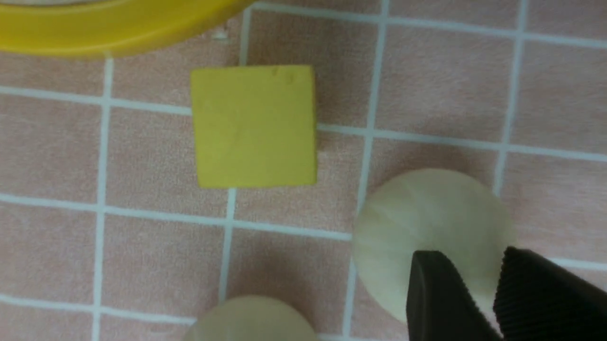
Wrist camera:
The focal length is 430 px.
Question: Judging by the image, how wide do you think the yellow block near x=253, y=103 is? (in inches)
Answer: 1.2 in

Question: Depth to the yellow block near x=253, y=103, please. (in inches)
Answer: 4.2 in

